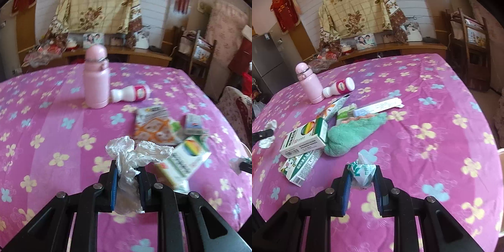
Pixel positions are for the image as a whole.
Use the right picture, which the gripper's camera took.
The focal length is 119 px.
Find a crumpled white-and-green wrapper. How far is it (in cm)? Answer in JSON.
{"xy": [363, 169], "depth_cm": 10.5}
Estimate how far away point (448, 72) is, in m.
0.318
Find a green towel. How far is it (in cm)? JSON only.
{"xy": [353, 133], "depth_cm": 20.6}
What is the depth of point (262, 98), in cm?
121.7
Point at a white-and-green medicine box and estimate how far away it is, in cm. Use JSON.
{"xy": [304, 138], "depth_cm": 18.8}
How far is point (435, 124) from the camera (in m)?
0.206
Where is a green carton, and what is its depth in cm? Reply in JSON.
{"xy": [300, 166], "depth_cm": 20.4}
